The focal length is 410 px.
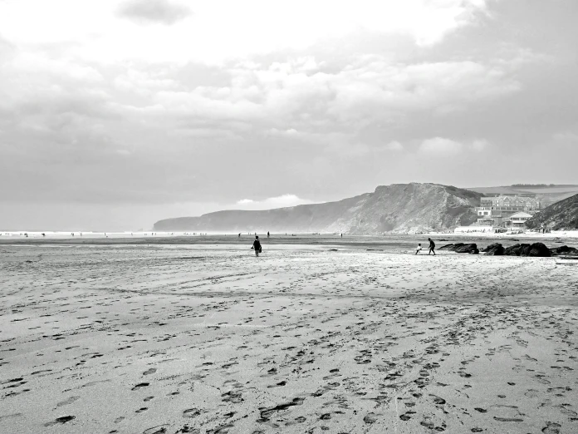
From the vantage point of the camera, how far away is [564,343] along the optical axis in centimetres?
715

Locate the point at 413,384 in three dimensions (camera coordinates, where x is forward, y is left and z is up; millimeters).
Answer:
(5132, -1538, -2065)

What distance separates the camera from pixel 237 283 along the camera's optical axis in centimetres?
1602

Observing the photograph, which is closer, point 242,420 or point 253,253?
point 242,420

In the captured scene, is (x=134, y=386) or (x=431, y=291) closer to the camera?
(x=134, y=386)

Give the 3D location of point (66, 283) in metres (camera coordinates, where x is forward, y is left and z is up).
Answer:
(15.75, 8.61, -2.59)

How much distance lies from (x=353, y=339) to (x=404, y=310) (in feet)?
11.2

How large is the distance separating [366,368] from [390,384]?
2.16ft

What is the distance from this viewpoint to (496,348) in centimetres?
686

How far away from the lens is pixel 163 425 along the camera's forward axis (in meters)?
4.02

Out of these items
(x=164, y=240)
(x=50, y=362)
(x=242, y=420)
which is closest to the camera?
(x=242, y=420)

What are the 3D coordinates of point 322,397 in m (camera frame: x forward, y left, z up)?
(4.73, -0.38, -2.06)

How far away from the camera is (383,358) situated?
626 centimetres

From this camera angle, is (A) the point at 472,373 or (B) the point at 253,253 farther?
(B) the point at 253,253

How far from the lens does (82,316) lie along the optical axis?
31.8 feet

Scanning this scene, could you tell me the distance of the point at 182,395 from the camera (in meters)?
4.77

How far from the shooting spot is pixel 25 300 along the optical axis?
468 inches

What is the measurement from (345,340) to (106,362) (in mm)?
3956

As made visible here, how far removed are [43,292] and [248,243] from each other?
55515 mm

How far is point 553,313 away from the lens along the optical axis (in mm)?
10023

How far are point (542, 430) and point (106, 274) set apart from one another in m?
18.7

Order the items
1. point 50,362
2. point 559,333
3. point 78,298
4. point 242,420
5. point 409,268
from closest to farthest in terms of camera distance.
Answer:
1. point 242,420
2. point 50,362
3. point 559,333
4. point 78,298
5. point 409,268

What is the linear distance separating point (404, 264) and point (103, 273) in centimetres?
1670
